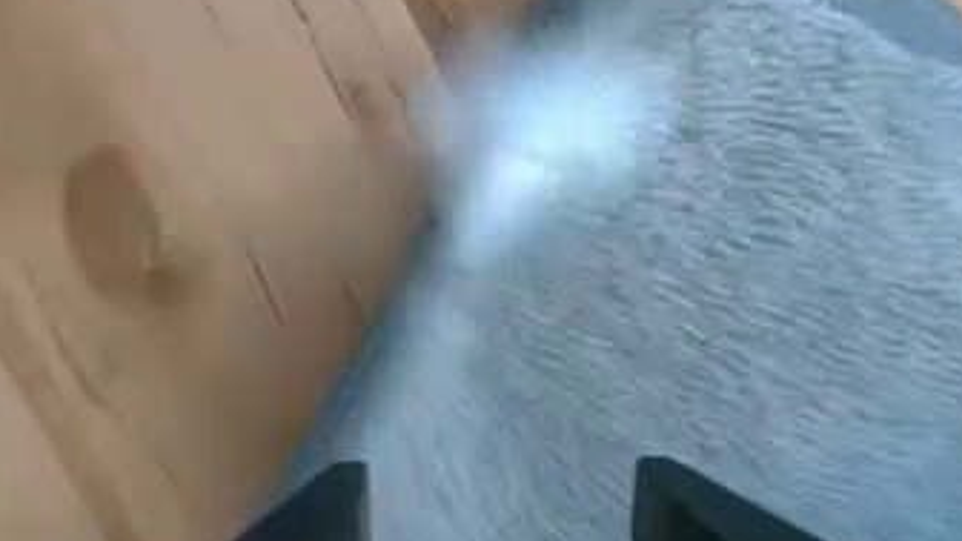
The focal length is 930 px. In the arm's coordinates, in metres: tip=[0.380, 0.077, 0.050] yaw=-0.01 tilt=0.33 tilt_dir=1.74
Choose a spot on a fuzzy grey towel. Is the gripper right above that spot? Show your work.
Fuzzy grey towel: pixel (840, 313)
Spot straight below the gripper: (500, 432)
Error right in the picture ≈ 0.061 m
Error up in the picture ≈ 0.022 m
Picture right, in the arm's axes = (cos(yaw), sin(yaw)) = (cos(-0.01), sin(-0.01)) = (1.000, -0.010)
Picture up, in the arm's axes = (-sin(yaw), cos(yaw)) = (0.010, 1.000)
Move = error right × picture right + error up × picture up = 0.061 × (1.000, -0.010) + 0.022 × (0.010, 1.000) = (0.061, 0.021) m
New position = tip + move = (0.380, 0.077) + (0.061, 0.021) = (0.441, 0.098) m
Length of the move = √(0.061² + 0.021²) = 0.065 m
Lined up (within 0.02 m)? 0.065 ≥ 0.02, so no
